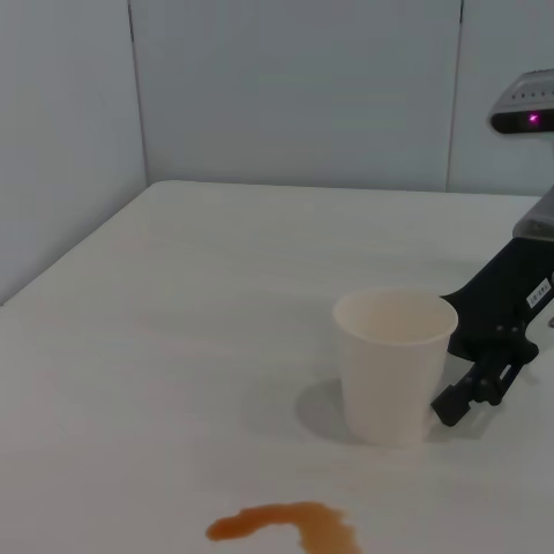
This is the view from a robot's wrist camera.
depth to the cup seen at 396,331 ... 17.3 in
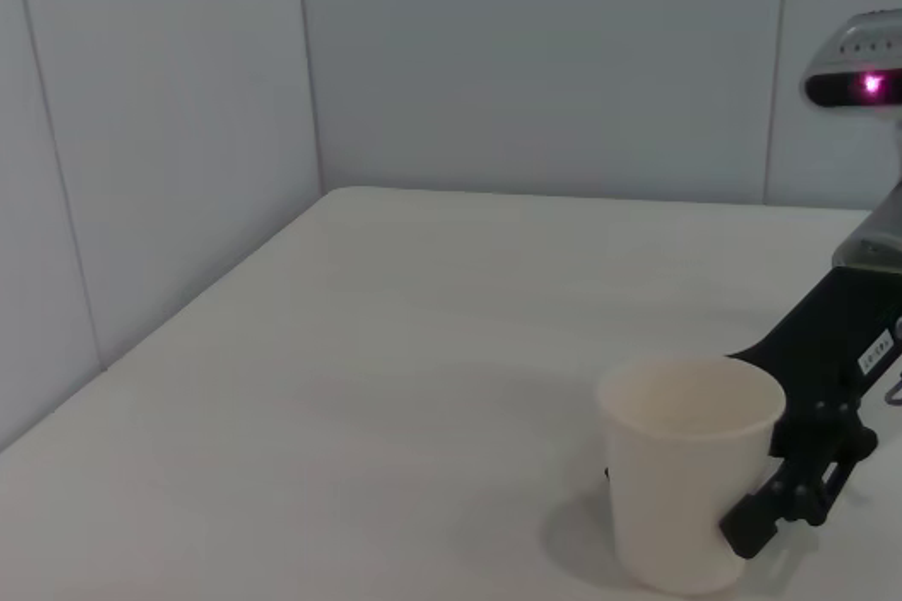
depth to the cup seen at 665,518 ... 16.4 in
